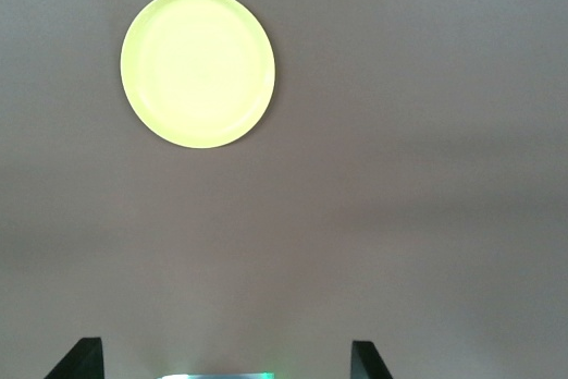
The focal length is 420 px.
Prompt: Is the yellow plate at column 197, row 54 left or right of the robot hand?
Response: left

Prompt: How far is it, along the gripper's heading, from the fingertips to the yellow plate at column 197, row 54?
Response: about 37.2cm

